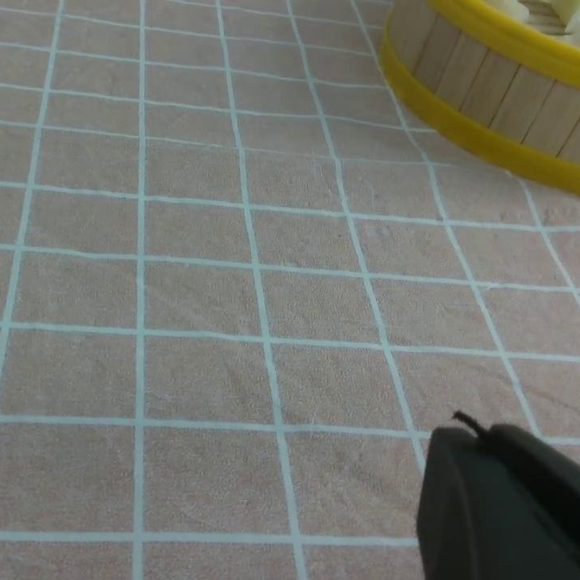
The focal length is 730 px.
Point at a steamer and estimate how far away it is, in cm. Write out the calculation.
Location: (519, 105)
Endpoints: (521, 176), (569, 44)
Size in pixels = √((569 - 521)² + (176 - 44)²) = 140 px
Actual size ≈ 6.7 cm
Depth = focal length × actual size / size in pixels = 730 × 6.7 / 140 = 34.9 cm
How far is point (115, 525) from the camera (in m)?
0.215
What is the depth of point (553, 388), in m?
0.278
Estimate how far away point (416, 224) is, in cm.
33.7
